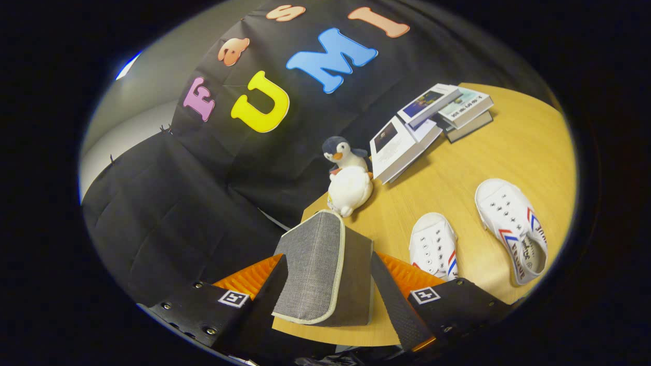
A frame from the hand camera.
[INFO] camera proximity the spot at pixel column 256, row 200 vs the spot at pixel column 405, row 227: the spot at pixel column 405, row 227
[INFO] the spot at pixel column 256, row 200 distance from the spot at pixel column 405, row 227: 40.7 inches
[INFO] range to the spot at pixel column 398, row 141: 18.8 inches
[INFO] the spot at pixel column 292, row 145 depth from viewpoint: 34.9 inches
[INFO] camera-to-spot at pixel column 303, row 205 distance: 44.2 inches
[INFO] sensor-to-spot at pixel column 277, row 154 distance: 36.7 inches
